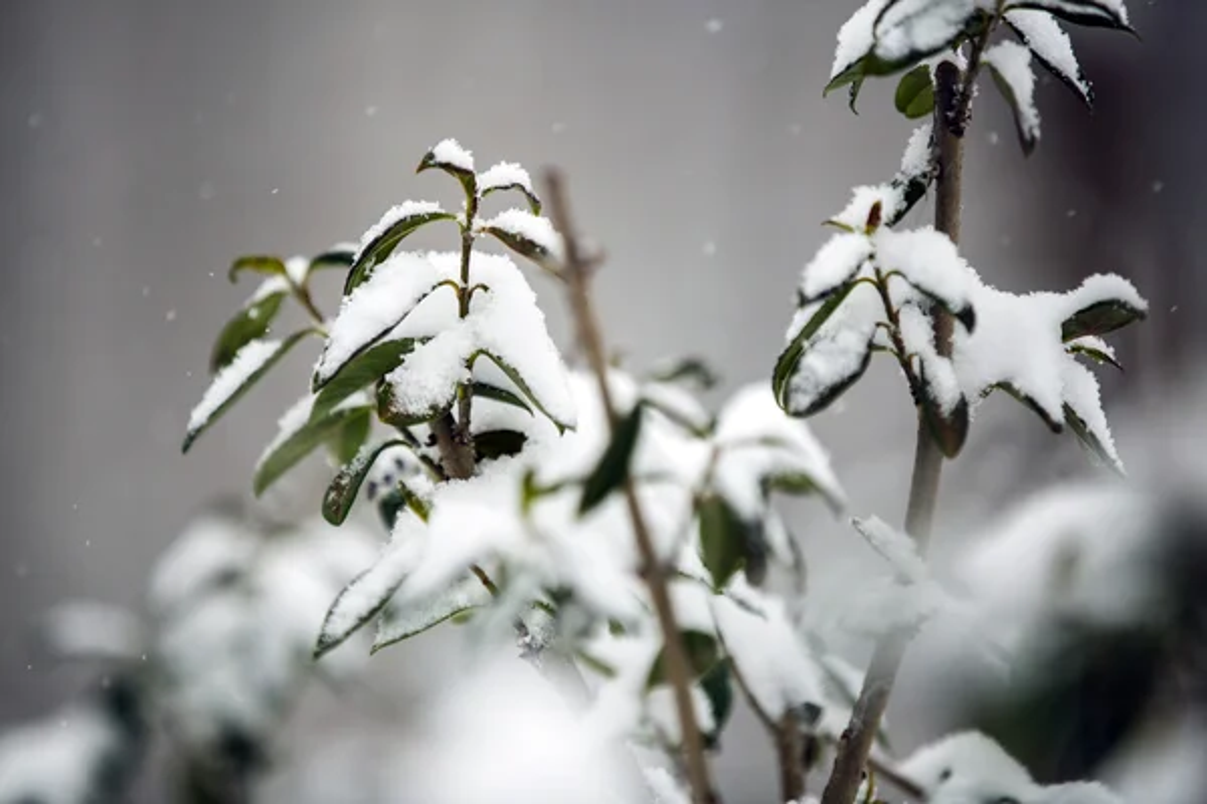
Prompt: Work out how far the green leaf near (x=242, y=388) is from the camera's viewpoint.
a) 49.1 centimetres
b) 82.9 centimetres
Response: a)

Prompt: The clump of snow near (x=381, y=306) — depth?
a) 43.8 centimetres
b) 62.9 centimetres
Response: a)

